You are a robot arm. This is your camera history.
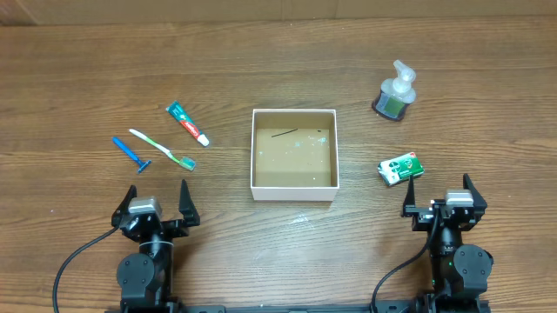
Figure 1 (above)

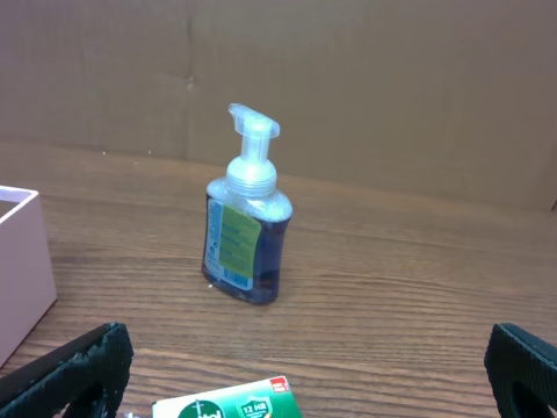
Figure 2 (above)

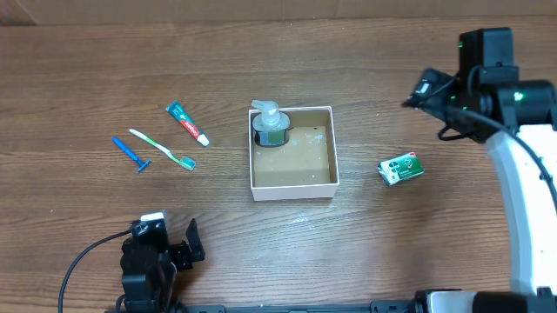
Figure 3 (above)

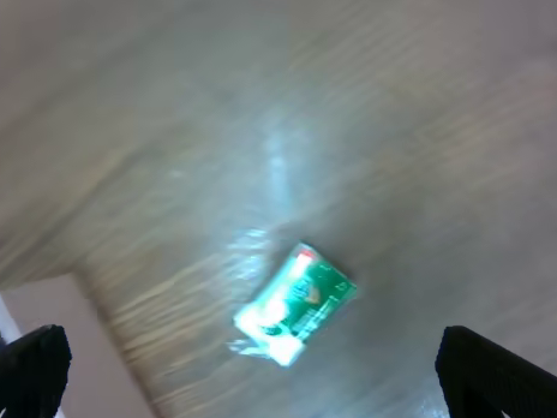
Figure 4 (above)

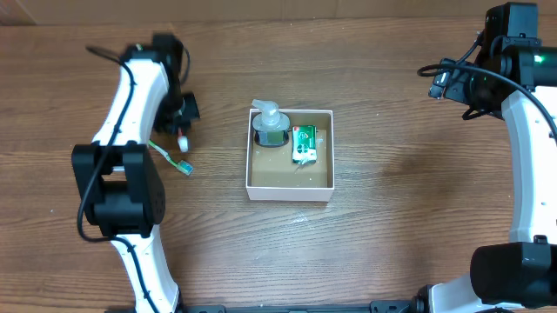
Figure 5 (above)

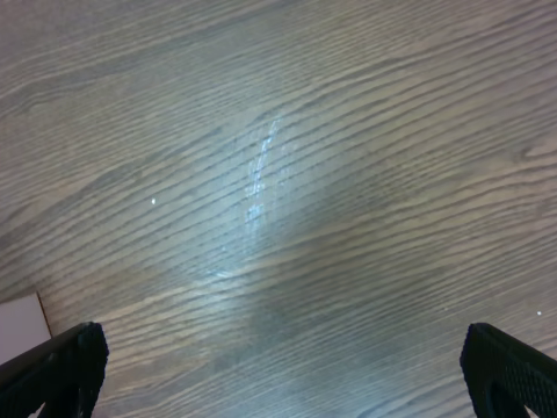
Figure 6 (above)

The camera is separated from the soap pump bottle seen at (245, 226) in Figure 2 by 319 millimeters.
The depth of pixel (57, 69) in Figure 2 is 554 millimeters.
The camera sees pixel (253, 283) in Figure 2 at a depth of 343 millimeters.
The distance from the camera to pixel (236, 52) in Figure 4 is 346 millimeters.
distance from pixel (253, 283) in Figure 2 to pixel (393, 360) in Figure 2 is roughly 138 millimeters
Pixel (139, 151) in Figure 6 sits 337 millimeters from the camera.
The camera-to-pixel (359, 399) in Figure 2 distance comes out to 278 millimeters.
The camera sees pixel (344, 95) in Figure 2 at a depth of 567 millimeters.
